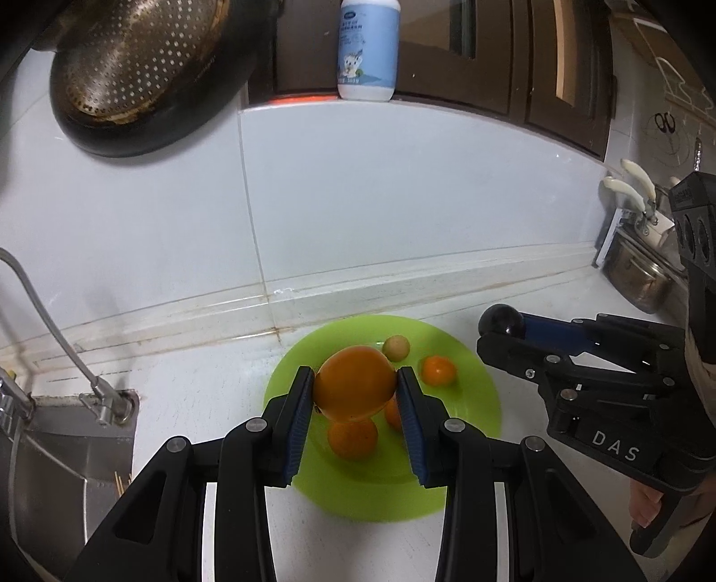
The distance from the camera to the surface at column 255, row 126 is 0.189 metres.
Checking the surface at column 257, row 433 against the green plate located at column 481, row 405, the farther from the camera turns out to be the green plate located at column 481, row 405.
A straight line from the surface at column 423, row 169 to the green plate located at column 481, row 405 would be 0.245 metres long.
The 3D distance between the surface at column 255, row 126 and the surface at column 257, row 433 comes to 0.231 metres.
